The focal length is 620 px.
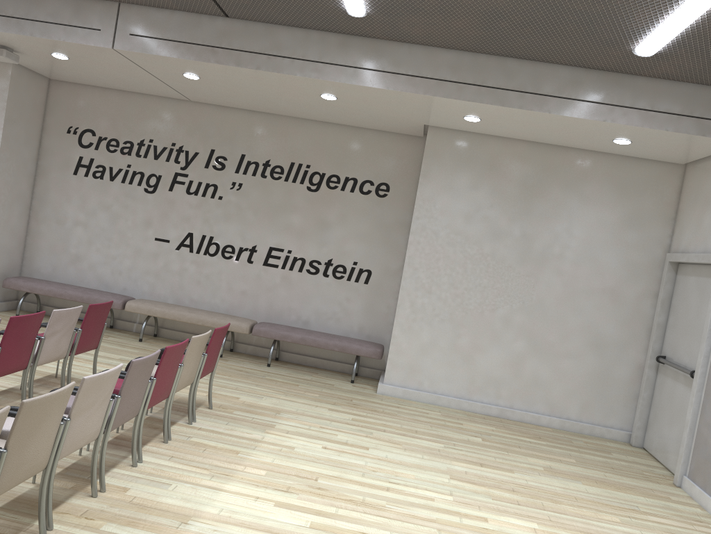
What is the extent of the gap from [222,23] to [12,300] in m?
5.58

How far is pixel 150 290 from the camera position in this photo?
919cm

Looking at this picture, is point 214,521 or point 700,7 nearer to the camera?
point 214,521

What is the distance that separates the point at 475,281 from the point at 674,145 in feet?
8.92

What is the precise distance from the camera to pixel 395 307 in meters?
8.83

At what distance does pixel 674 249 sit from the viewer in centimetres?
748

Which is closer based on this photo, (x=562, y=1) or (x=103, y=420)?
(x=103, y=420)

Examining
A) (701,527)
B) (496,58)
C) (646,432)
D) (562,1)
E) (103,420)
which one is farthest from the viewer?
(646,432)

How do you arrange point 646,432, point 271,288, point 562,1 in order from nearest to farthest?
point 562,1 < point 646,432 < point 271,288

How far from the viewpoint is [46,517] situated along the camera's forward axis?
3470 mm

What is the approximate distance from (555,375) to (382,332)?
7.97 ft

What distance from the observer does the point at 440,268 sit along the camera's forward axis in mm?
7909

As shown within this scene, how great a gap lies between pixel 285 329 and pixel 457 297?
2402 mm

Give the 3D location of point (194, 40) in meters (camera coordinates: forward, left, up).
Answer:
(6.58, 1.72, 2.42)

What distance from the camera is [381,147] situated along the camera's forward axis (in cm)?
879

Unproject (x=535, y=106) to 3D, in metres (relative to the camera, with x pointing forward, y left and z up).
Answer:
(6.25, -1.83, 1.63)

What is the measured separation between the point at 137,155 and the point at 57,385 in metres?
4.21

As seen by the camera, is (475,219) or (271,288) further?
(271,288)

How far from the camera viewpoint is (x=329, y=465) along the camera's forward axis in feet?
17.0

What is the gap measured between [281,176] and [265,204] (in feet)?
1.50

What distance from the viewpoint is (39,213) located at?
30.6 ft

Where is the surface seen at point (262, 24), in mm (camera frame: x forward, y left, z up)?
(6506, 987, 2563)

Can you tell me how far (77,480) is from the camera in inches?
163
